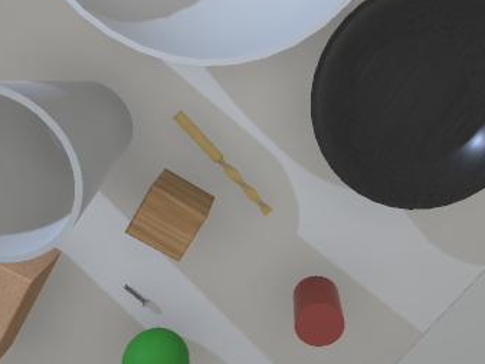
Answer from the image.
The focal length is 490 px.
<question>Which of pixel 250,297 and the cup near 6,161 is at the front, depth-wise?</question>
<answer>The cup near 6,161.</answer>
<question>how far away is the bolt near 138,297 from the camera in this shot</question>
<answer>Around 0.325 metres.</answer>
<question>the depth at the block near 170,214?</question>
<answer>Around 0.271 metres.</answer>
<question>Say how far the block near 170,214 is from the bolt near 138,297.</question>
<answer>Around 0.084 metres.</answer>
